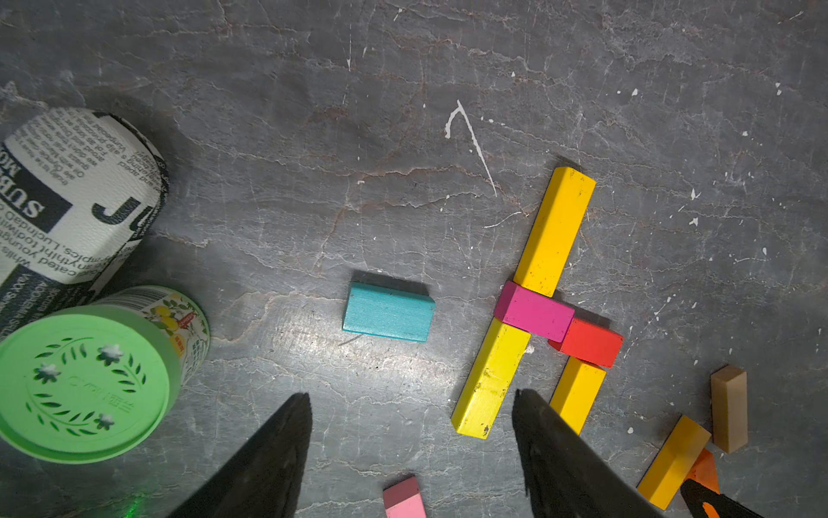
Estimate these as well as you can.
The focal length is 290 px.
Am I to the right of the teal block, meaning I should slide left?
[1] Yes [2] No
1
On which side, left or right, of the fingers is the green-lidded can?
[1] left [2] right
1
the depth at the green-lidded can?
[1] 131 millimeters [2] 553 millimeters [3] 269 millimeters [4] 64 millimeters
1
